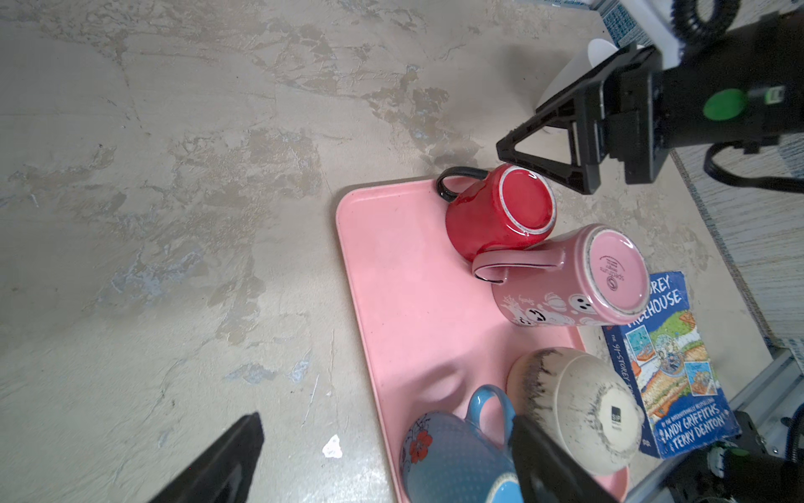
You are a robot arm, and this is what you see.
The blue mug seen at x=453, y=467 is at a depth of 20.6 centimeters.
The handle seen at x=459, y=170 is at a depth of 30.4 centimeters.
To point straight at the blue mug seen at x=453, y=467, the robot's hand shifts in its camera picture down.
Looking through the wrist camera, the vertical separation between the gripper's forward line and the handle seen at x=459, y=170 is 1.7 centimeters up.
Seen from the wrist camera, the blue mug seen at x=453, y=467 is offset from the fingertips by 5.1 centimeters right.
Compared with the jaws, the handle seen at x=459, y=170 is off to the right.
